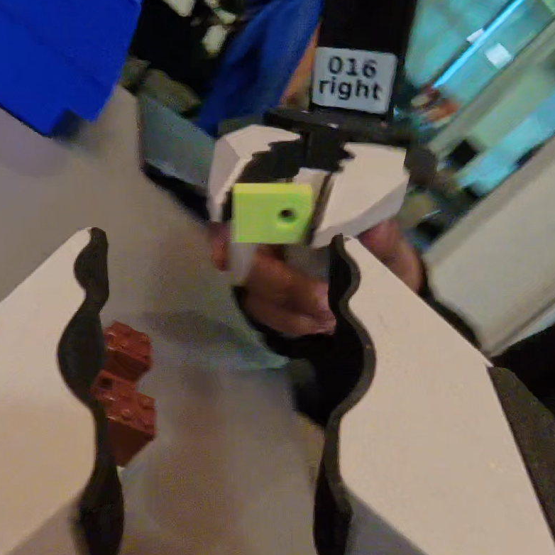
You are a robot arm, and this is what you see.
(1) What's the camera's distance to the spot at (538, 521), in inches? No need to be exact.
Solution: ~3 in
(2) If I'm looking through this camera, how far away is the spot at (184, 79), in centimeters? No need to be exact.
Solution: ~207 cm
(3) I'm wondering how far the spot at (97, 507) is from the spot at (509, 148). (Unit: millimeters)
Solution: ~4991 mm
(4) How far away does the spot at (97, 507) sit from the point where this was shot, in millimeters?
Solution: ~68 mm
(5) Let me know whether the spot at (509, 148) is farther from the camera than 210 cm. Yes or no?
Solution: yes
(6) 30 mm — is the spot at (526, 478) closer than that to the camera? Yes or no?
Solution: no
